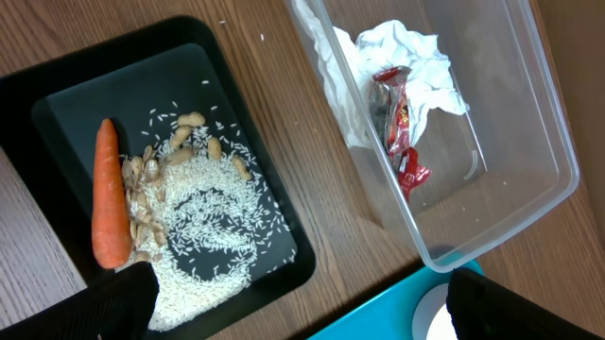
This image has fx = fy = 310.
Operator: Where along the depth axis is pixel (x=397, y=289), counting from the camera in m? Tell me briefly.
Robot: About 0.368 m from the camera.
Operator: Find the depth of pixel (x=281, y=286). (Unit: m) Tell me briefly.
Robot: It's roughly 0.317 m from the lens.
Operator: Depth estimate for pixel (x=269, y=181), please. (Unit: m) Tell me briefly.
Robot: The camera is 0.325 m from pixel (x=269, y=181).
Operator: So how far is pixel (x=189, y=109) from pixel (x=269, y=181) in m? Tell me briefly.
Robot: It's about 0.108 m.
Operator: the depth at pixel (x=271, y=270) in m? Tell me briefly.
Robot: Approximately 0.332 m.
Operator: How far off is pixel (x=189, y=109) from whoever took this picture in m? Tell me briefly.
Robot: Looks like 0.303 m.
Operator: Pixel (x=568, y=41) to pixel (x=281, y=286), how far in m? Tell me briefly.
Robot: 0.474 m or so.
